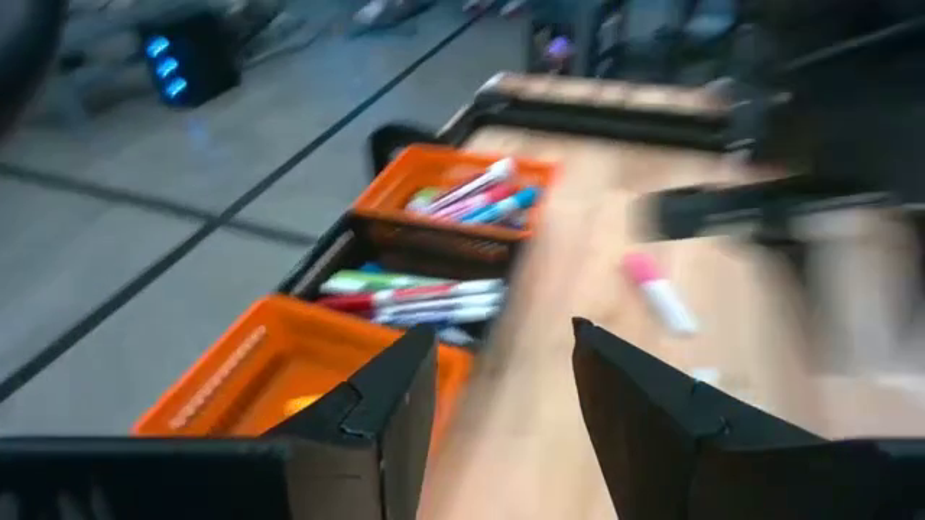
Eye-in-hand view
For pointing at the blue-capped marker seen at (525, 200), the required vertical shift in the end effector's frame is down.
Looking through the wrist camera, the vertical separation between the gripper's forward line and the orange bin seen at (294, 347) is 11 cm down.
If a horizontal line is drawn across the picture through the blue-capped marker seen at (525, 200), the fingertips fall below it.
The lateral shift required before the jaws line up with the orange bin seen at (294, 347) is 13 cm to the left.
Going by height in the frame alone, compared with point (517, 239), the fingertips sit lower.
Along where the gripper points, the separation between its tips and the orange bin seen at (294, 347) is 20 cm.
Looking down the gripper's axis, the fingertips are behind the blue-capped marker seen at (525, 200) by 31 cm.
